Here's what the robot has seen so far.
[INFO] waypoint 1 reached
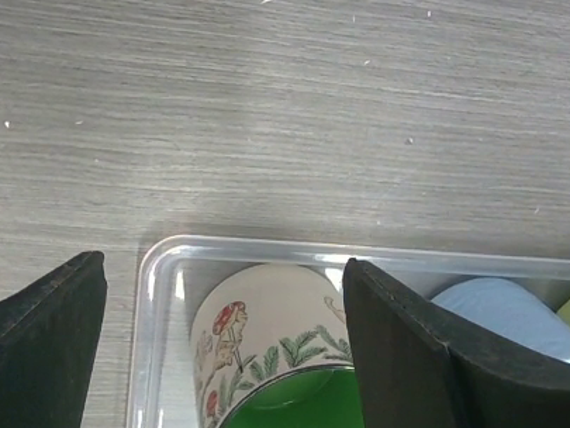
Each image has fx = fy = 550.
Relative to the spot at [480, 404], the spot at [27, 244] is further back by 0.225 m.
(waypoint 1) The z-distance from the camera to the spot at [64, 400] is 0.110 m.
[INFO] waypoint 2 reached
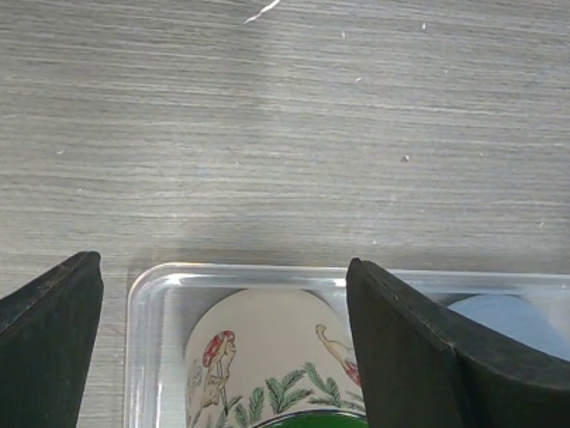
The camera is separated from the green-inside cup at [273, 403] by 0.234 m.
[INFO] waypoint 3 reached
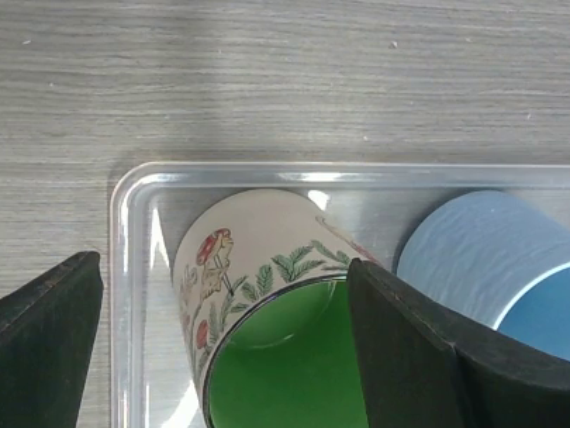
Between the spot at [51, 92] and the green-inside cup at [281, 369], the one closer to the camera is the spot at [51, 92].
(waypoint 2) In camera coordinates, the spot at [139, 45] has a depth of 0.263 m.
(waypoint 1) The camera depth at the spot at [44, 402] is 0.098 m.
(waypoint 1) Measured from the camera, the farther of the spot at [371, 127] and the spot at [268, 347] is the spot at [371, 127].
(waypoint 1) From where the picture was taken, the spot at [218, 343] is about 0.278 m away.
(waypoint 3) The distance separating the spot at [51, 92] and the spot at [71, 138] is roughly 0.025 m.
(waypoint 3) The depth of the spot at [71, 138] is 0.268 m.
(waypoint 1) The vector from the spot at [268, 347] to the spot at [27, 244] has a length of 0.150 m.
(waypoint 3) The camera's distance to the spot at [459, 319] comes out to 0.104 m.
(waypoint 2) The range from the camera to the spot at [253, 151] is 0.296 m.
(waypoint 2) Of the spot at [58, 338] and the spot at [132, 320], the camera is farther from the spot at [132, 320].
